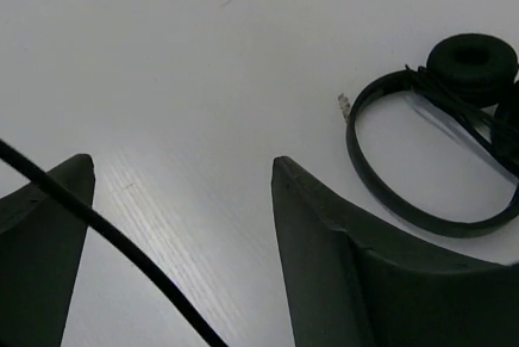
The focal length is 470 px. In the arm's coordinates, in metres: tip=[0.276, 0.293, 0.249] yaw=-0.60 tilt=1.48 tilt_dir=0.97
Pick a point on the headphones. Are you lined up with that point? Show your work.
Headphones: pixel (469, 73)
Spot straight below the gripper: (213, 315)
Gap right in the picture ~ 0.213 m
Gap up in the picture ~ 0.170 m
Picture right, in the arm's axes = (cos(yaw), sin(yaw)) = (cos(-0.60), sin(-0.60)) = (0.825, -0.565)
Picture up, in the arm's axes = (-sin(yaw), cos(yaw)) = (0.565, 0.825)
Move = gap right * picture right + gap up * picture up = 0.213 * (0.825, -0.565) + 0.170 * (0.565, 0.825) = (0.272, 0.020) m
Target = tip + move = (0.276, 0.293) + (0.272, 0.020) = (0.548, 0.313) m
Distance to move = sqrt(0.272**2 + 0.020**2) = 0.273 m
Lined up (within 0.02 m)? 0.273 >= 0.02, so no
